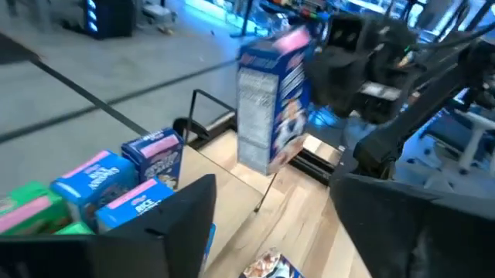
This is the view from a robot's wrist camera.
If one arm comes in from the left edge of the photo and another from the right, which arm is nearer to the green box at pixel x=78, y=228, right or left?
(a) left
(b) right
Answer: (a) left
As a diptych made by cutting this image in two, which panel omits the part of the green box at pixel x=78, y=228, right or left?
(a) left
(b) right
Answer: (b) right
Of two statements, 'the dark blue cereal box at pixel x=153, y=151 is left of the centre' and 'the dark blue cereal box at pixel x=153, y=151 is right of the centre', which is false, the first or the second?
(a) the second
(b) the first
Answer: (a) the second
